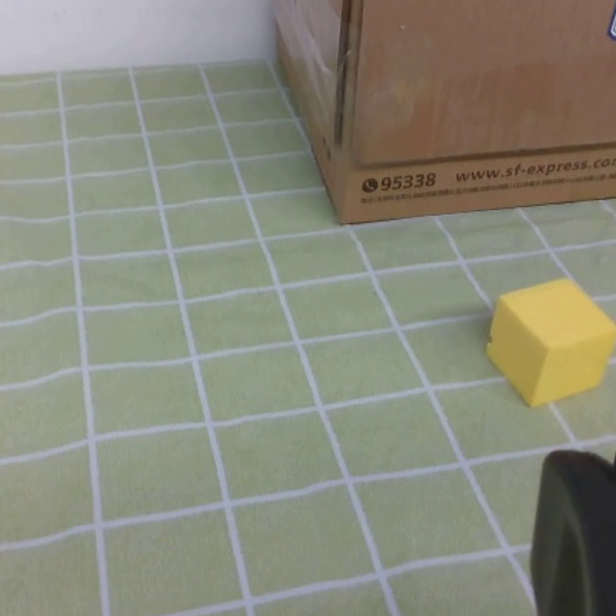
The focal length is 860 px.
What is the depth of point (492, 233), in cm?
46.6
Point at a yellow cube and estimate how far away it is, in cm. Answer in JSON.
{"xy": [552, 343], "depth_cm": 35.2}
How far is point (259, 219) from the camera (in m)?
0.47
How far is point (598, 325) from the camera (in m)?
0.36
